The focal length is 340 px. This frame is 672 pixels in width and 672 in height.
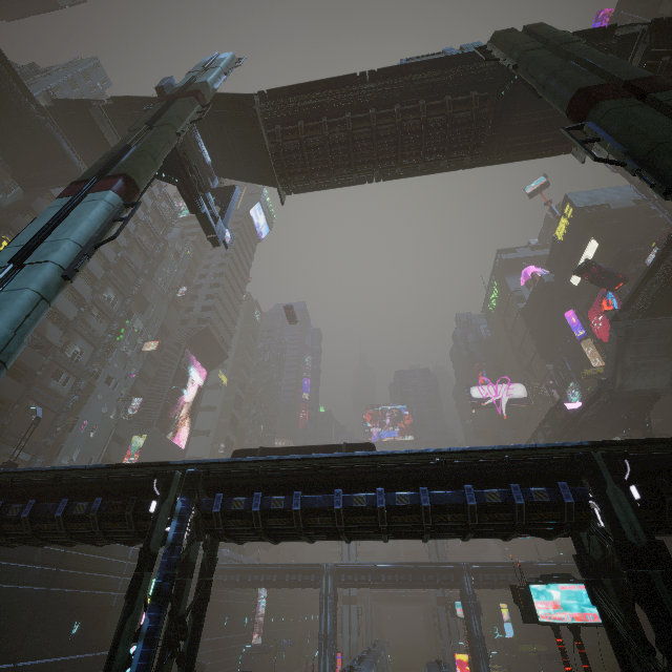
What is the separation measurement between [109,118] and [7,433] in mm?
26405

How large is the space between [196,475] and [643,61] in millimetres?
27792

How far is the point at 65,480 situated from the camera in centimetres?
1334

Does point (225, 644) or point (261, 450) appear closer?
point (261, 450)

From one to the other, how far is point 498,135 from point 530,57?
8.14 metres

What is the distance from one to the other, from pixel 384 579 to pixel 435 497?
30.0 metres

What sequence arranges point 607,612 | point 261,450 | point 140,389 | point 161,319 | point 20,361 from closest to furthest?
point 607,612 → point 261,450 → point 20,361 → point 140,389 → point 161,319

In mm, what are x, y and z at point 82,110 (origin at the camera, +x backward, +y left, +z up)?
(-24688, 18631, 16548)

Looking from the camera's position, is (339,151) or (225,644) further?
(225,644)

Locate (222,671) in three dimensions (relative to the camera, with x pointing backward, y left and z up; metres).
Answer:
(-36.88, 12.50, -36.82)

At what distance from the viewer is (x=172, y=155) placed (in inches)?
603

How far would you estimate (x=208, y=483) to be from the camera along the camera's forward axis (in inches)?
450

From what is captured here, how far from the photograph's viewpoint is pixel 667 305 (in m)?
25.2

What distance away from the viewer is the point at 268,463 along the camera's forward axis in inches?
457

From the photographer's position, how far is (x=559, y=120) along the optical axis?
1848cm

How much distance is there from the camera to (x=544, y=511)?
985cm

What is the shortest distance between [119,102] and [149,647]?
98.7ft

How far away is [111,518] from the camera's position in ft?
38.2

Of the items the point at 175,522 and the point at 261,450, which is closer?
the point at 175,522

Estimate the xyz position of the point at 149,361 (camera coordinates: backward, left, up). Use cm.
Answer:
(-5131, 2846, -393)

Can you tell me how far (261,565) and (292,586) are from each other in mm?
4423

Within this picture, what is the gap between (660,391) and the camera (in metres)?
28.9

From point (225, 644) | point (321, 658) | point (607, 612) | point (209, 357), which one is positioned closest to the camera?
point (607, 612)
